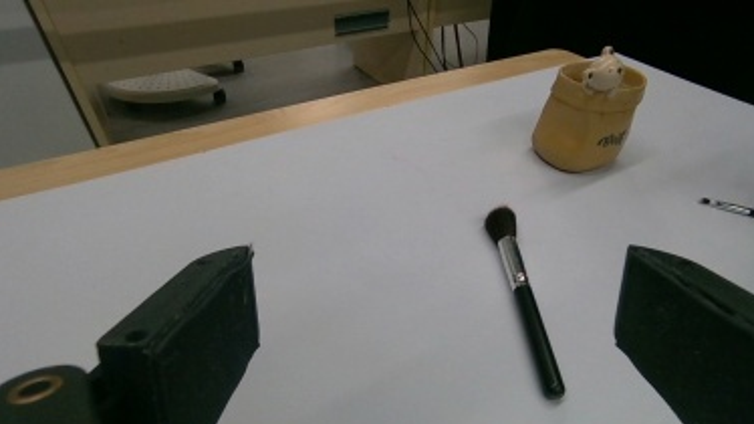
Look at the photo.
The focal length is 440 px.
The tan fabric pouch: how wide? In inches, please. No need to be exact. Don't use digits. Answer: Three inches.
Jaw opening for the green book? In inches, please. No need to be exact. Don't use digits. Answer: Not in the image.
